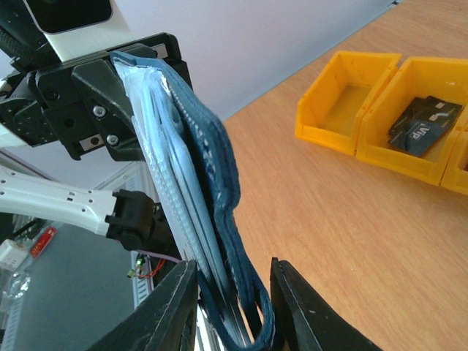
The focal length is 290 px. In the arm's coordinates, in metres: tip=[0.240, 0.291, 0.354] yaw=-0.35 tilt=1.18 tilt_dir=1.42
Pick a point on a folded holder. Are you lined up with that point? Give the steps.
Folded holder: pixel (212, 212)
Going straight down, the gripper lands at: (233, 275)
Offset right in the picture ≈ 0.002 m
Offset up in the picture ≈ 0.012 m
Picture right, in the arm's axes = (cos(yaw), sin(yaw)) = (cos(-0.35), sin(-0.35)) = (0.939, -0.343)
Picture up, in the arm's axes = (-sin(yaw), cos(yaw)) = (0.343, 0.939)
Move = offset right * picture right + offset up * picture up = 0.002 * (0.939, -0.343) + 0.012 * (0.343, 0.939) = (0.006, 0.011) m
Target = tip + move = (0.240, 0.291) + (0.006, 0.011) = (0.246, 0.302) m
Distance to move = sqrt(0.006^2 + 0.011^2) = 0.013 m
Lined up (within 0.02 m)? 0.013 < 0.02, so yes
